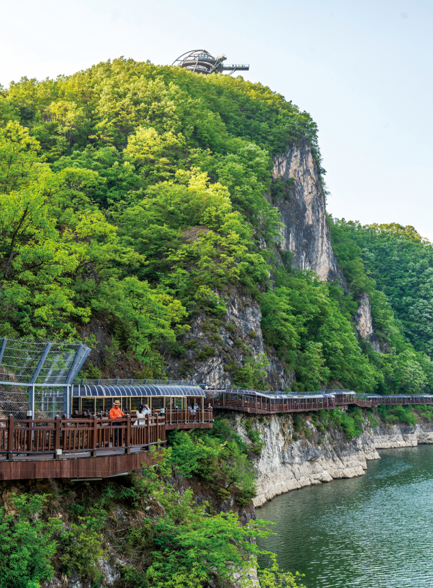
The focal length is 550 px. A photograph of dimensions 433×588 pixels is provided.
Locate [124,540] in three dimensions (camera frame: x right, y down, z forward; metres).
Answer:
(-2.57, 6.83, 15.16)

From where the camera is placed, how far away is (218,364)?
46562 mm

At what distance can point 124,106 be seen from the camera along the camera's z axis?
75.6m

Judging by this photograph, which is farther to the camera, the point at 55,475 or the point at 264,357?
the point at 264,357

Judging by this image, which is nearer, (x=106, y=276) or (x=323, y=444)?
(x=106, y=276)

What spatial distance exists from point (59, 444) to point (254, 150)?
70.8 m

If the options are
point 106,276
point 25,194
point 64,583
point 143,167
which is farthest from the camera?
point 143,167

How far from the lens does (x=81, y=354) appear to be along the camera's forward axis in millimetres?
16078

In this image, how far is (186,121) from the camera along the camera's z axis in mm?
76500

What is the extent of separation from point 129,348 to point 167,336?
2846mm

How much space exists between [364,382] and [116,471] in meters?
67.0

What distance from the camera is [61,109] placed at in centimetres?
7375

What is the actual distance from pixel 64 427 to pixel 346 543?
23.7 meters

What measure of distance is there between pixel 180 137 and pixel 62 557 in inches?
2551

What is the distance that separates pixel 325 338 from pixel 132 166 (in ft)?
107

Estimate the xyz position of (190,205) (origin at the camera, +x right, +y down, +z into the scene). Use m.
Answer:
(-2.71, -9.37, 57.62)

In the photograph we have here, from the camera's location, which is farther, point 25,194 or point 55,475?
point 25,194

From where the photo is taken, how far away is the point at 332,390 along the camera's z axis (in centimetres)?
6794

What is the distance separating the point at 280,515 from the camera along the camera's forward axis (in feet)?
123

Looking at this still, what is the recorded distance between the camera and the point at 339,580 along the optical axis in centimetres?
2622

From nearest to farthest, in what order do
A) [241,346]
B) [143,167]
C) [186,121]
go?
[241,346] → [143,167] → [186,121]

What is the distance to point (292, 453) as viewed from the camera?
167ft

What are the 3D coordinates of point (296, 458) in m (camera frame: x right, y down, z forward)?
(7.50, 15.43, 51.12)
